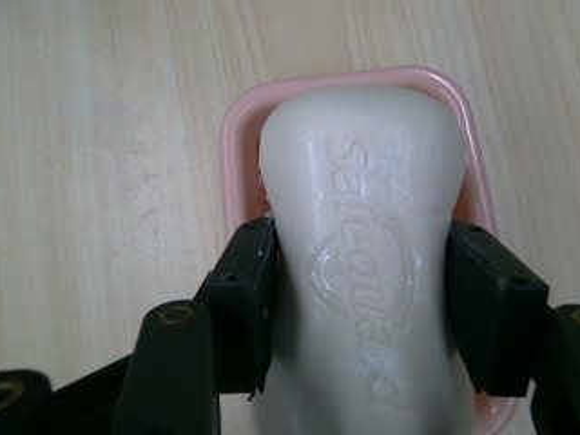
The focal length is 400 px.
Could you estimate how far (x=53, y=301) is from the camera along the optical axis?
163mm

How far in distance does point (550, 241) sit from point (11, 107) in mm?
232

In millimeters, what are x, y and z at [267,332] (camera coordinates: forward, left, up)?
(79, 4, -23)

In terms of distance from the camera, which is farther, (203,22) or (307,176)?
(203,22)

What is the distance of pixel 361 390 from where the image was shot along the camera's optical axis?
67mm

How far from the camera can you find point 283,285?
0.269ft

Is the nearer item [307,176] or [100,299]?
[307,176]

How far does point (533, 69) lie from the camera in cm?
16.0

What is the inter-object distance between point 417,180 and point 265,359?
0.149ft

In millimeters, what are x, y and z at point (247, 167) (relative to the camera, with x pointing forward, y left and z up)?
(131, 14, 16)

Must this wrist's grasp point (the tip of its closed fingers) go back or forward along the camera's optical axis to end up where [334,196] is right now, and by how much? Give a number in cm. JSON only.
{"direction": "back", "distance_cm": 3.7}

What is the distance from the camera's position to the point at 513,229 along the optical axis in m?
0.153

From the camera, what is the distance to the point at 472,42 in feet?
0.536

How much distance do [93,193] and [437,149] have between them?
0.143 metres

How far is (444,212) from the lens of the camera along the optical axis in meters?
0.077

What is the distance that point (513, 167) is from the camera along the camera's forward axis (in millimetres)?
155

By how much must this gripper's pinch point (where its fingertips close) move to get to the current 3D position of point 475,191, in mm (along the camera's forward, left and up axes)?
(14, -44, 15)

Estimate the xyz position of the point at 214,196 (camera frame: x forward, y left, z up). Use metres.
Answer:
(0.163, 0.030, 0.009)

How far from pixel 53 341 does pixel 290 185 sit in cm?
13.5

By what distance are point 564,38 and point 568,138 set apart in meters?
0.045

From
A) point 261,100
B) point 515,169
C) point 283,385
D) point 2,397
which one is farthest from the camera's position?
point 515,169

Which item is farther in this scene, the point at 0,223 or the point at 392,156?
the point at 0,223

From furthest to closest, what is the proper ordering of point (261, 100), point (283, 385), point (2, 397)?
point (261, 100)
point (283, 385)
point (2, 397)

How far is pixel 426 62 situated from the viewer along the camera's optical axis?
164mm

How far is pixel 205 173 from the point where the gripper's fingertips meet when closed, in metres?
0.078

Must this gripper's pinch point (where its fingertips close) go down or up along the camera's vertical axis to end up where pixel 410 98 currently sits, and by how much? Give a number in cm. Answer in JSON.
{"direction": "up", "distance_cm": 3.1}

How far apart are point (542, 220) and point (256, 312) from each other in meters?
0.136
